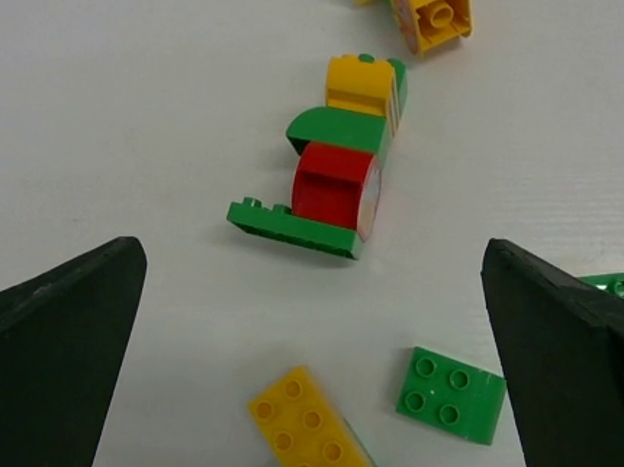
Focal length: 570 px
**Question:** Knock the yellow brick at column 315, row 443 into the green brick at column 447, row 389: which way does the green brick at column 447, row 389 go on camera, left or right?
**Answer:** Right.

**Question:** Suppose a hand passes sideways just in front of the lens, blocking the yellow brick at column 315, row 443 later than the green brick at column 447, row 389. From which side, left or right, did it enter?
**Answer:** Right.

